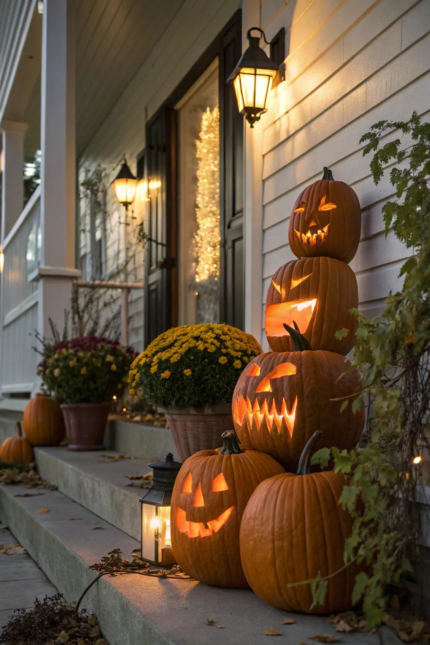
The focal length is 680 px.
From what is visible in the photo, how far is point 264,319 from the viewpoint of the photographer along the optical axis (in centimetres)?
380

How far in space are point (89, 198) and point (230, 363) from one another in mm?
7203

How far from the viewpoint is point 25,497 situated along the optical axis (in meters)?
4.06

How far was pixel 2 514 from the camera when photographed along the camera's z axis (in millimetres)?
4328

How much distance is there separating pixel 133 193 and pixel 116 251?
2.10 m

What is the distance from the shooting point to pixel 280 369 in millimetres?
2436

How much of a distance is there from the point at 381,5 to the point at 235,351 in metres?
1.62

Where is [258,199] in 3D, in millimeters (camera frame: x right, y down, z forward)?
(253, -724, 4016)

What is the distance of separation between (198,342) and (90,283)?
3.10 m

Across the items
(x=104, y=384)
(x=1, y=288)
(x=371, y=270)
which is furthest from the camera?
(x=1, y=288)

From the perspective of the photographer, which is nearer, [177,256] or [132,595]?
[132,595]

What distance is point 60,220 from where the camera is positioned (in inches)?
218

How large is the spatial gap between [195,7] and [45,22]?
123 cm

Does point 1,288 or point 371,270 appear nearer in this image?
point 371,270

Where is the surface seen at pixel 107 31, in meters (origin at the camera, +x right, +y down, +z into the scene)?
(-1.03, -2.78, 6.54)

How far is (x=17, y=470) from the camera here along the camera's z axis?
193 inches

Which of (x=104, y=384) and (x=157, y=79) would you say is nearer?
(x=104, y=384)

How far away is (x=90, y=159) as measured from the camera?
9.95 metres

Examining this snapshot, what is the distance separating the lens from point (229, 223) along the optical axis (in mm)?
4875

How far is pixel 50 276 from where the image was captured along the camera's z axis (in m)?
5.50

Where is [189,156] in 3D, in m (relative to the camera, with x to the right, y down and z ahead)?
(-0.24, -1.52, 6.29)

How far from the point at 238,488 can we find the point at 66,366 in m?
3.02

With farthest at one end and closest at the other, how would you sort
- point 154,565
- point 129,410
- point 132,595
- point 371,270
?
1. point 129,410
2. point 371,270
3. point 154,565
4. point 132,595
